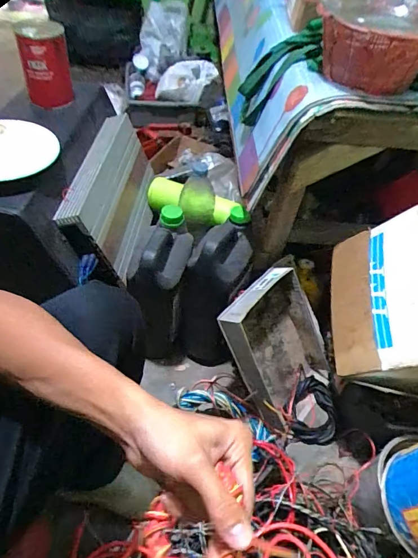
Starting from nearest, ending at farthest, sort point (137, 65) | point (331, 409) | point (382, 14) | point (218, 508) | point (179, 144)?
1. point (218, 508)
2. point (382, 14)
3. point (331, 409)
4. point (179, 144)
5. point (137, 65)

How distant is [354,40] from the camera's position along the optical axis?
22.39 inches

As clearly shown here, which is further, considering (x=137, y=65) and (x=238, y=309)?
(x=137, y=65)

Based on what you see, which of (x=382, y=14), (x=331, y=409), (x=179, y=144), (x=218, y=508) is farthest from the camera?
(x=179, y=144)

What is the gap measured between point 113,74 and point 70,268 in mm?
1983

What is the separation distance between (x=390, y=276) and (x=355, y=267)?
81 mm

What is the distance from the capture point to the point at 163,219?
836 mm

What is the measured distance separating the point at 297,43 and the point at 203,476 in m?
0.764

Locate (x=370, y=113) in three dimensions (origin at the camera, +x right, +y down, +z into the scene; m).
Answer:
(0.254, -0.260, 0.616)

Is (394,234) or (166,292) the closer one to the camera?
(394,234)

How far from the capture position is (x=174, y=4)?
202.2cm

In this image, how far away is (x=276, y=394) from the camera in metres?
0.883

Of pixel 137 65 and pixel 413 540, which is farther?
pixel 137 65

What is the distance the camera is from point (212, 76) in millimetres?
1602

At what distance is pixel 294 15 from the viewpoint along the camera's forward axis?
0.787m

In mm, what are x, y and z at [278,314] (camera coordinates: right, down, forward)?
(156, 80, 878)

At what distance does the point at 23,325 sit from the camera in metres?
0.377

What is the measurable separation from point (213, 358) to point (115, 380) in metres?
0.620

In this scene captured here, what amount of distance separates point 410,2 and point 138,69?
4.814ft

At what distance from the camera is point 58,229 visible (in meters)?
0.748

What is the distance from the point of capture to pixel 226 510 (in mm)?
261

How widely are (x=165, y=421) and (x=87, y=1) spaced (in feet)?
8.903

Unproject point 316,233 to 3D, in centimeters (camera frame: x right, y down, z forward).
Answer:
(25.1, -10.6, 91.4)
